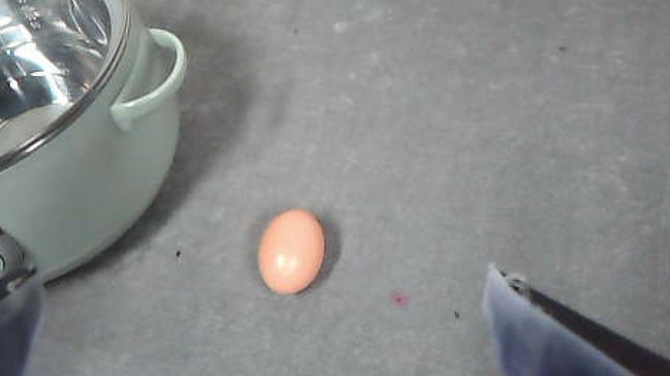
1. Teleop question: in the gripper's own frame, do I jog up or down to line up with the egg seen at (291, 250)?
down
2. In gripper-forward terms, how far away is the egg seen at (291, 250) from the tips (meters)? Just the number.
0.257
